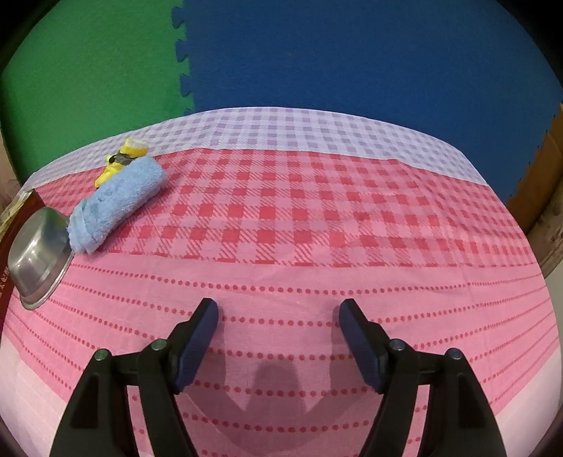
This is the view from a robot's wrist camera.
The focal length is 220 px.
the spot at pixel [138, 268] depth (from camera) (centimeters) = 14.0
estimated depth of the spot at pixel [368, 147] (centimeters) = 25.9
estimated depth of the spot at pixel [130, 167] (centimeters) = 17.6
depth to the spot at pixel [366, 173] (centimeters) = 21.5
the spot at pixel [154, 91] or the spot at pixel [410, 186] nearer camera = spot at pixel [410, 186]
